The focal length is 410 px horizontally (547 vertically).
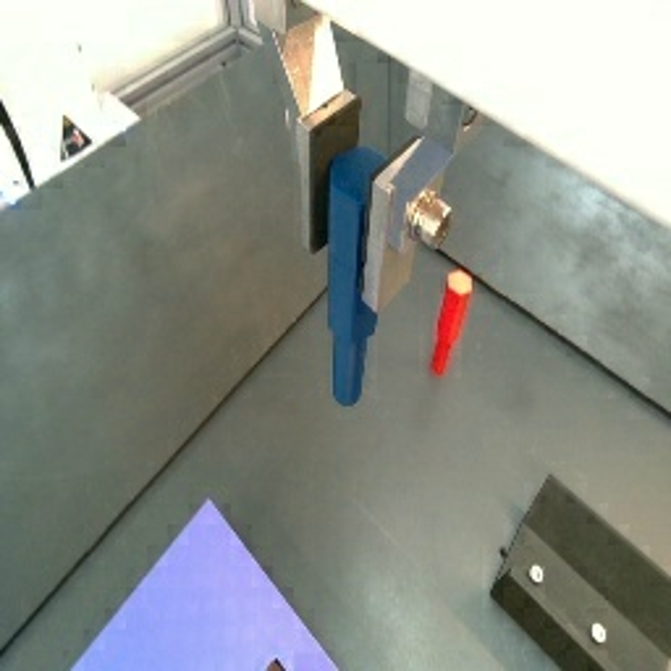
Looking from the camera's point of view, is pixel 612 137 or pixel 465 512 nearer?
pixel 612 137

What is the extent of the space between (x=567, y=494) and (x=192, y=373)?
34.5cm

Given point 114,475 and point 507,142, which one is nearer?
point 114,475

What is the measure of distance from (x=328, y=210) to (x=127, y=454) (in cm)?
30.7

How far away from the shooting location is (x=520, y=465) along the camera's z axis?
0.392m

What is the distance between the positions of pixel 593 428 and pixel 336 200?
15.52 inches

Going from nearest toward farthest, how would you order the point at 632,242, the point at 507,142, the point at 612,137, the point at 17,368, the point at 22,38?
the point at 612,137
the point at 17,368
the point at 22,38
the point at 632,242
the point at 507,142

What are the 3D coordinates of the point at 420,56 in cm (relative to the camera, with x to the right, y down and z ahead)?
(1.8, -4.1, 7.8)

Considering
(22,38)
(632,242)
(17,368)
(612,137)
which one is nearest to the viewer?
(612,137)

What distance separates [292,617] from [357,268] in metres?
0.215

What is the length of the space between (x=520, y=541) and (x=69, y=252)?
42.4 cm

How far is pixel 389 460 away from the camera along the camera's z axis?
39.5cm

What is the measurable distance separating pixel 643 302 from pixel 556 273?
82mm

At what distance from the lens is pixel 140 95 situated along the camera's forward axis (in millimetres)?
764

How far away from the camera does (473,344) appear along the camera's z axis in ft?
1.508

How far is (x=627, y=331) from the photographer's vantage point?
42.5cm

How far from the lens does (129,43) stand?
29.84 inches

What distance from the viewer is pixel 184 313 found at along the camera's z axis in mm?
394

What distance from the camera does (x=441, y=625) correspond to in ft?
1.078

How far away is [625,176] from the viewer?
0.063 m

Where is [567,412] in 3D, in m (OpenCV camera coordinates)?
(0.247, 0.057, 0.419)

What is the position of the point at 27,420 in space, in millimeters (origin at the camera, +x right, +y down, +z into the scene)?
(-239, 49, 323)

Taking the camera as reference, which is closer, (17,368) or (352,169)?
(352,169)
